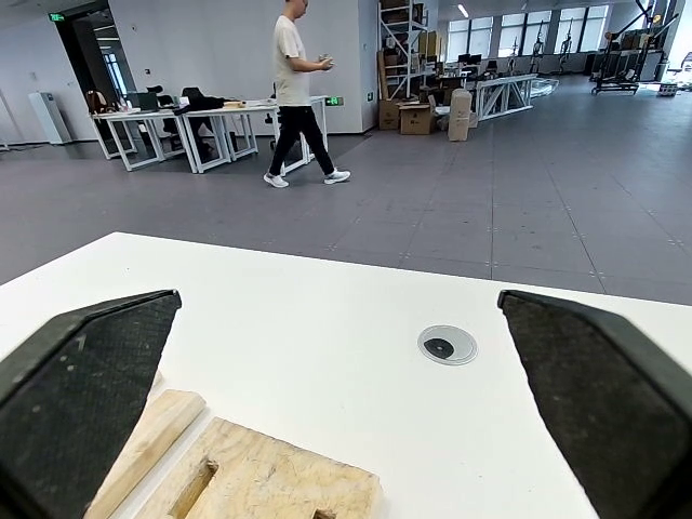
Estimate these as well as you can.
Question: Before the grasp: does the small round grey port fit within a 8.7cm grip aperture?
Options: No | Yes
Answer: Yes

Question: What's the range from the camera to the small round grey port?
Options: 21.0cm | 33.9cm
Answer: 33.9cm

